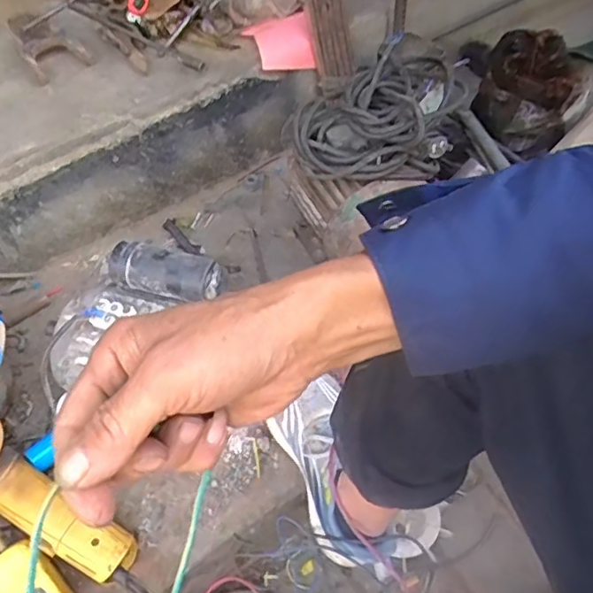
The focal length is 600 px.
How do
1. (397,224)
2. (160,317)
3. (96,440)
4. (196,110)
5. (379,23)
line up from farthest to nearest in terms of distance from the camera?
(379,23) → (196,110) → (397,224) → (160,317) → (96,440)

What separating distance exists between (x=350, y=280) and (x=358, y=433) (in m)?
0.31

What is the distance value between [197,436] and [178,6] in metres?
0.99

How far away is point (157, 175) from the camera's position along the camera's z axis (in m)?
1.01

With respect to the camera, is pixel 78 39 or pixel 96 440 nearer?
pixel 96 440

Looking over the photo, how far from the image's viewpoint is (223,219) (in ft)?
3.43

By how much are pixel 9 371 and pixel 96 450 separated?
0.72m

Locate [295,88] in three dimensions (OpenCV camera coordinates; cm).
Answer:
(-0.2, -37.6, 107.6)

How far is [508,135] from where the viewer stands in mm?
978

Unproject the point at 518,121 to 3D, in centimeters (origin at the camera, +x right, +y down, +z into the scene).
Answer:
(35.8, -28.3, 96.5)

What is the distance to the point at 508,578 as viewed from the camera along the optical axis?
830 millimetres

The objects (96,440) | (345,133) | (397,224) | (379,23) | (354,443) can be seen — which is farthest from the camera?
(379,23)

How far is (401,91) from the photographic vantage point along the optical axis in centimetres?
79.3

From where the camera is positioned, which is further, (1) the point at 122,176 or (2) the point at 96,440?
(1) the point at 122,176

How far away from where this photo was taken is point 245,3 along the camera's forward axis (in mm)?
1059

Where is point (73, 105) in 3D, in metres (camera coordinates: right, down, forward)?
(-0.366, -0.313, 0.979)

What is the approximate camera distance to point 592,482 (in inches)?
15.36

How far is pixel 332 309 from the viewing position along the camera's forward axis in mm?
285

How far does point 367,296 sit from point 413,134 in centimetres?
51.0

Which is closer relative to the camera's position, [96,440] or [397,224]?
[96,440]

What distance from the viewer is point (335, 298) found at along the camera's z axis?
0.934 ft

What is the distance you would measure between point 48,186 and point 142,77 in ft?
0.85

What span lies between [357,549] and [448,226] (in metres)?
0.51
